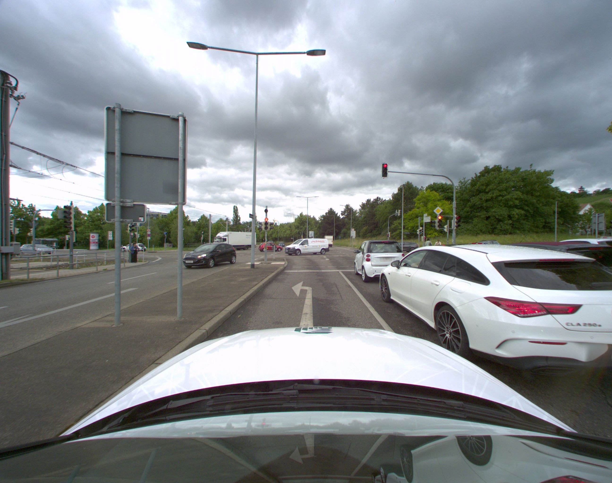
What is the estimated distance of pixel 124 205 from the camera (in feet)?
13.0

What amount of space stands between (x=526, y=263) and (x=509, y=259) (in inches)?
6.3

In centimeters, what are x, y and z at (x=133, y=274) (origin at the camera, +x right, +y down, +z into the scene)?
(-849, 165, 1102)

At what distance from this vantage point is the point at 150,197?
418cm

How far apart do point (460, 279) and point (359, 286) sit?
4636 millimetres

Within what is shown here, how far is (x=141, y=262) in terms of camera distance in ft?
58.8

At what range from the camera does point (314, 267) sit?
1295 cm

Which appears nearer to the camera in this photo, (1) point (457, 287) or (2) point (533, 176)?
(1) point (457, 287)

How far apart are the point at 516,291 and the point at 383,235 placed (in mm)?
72569

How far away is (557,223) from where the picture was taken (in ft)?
163

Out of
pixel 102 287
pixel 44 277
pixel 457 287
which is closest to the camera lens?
pixel 457 287

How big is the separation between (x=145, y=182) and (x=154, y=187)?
173mm

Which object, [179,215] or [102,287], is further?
[102,287]

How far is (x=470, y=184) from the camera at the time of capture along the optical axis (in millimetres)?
60890

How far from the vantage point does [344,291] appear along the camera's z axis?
6826mm

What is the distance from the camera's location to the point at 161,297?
582 cm

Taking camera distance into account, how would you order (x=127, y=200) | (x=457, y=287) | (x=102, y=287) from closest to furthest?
1. (x=457, y=287)
2. (x=127, y=200)
3. (x=102, y=287)

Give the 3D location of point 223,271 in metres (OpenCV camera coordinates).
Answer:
(-4.10, 1.44, 10.75)

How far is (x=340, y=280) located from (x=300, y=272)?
2883 millimetres

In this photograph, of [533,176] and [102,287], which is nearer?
[102,287]

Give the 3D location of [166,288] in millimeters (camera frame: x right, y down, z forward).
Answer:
(-4748, 1570, 7563)

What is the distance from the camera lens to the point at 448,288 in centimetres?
300

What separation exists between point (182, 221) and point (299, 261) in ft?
42.4
